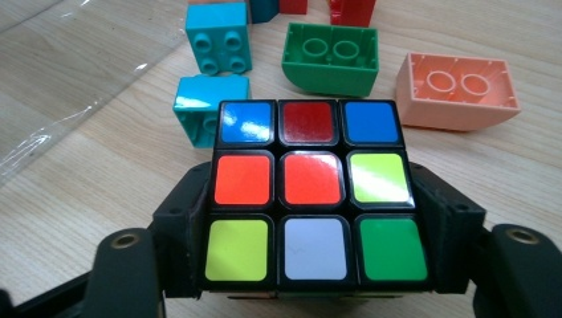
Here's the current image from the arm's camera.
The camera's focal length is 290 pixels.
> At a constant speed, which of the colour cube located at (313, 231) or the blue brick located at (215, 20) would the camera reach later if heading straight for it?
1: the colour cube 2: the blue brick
2
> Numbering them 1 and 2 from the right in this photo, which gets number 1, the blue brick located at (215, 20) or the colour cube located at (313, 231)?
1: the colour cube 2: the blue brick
1
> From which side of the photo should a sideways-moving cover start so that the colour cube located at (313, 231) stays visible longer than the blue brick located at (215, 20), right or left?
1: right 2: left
2
